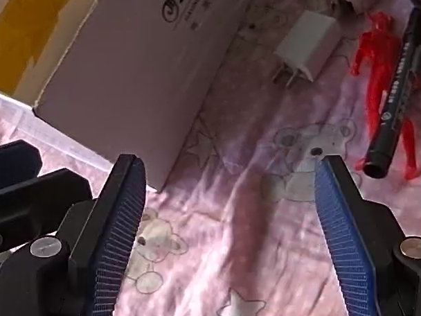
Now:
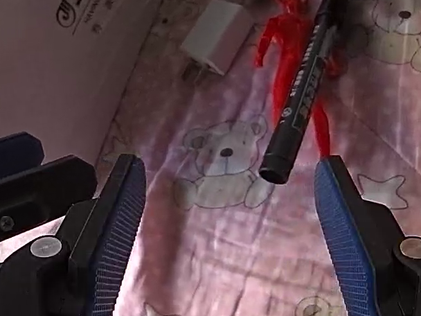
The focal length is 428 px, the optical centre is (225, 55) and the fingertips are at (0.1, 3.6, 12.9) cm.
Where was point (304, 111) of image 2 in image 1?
[400, 116]
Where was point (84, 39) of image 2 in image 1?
[183, 35]
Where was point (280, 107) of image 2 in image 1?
[376, 112]
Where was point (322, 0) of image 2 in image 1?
[408, 21]
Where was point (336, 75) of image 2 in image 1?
[418, 89]
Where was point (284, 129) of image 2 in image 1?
[385, 130]
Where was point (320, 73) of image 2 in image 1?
[411, 85]
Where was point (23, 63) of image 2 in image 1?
[130, 51]
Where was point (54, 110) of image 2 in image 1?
[149, 100]
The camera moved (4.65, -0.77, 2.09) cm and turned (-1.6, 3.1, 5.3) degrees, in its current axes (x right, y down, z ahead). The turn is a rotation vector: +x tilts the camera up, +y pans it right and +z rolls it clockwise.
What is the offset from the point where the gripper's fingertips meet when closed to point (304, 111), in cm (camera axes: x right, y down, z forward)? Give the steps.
In image 1: (400, 116)
Lens distortion: too large to triangulate
Estimated depth ≈ 19.4 cm
Right of the camera = (x - centre x) * depth / focal length = (304 - 225) * 19.4 / 428 = 3.6 cm
Down from the camera = (y - centre y) * depth / focal length = (111 - 55) * 19.4 / 428 = 2.5 cm
Offset = (right, down, depth) - fingertips = (3.6, 2.5, 19.4) - (0.1, 3.6, 12.9) = (3.5, -1.1, 6.5) cm
Between the fingers? no
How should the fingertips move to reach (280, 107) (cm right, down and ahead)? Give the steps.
In image 1: (376, 112)
Lens distortion: too large to triangulate
Estimated depth ≈ 21.4 cm
Right of the camera = (x - centre x) * depth / focal length = (280 - 225) * 21.4 / 428 = 2.8 cm
Down from the camera = (y - centre y) * depth / focal length = (107 - 55) * 21.4 / 428 = 2.6 cm
Offset = (right, down, depth) - fingertips = (2.8, 2.6, 21.4) - (0.1, 3.6, 12.9) = (2.7, -1.0, 8.5) cm
Between the fingers? no
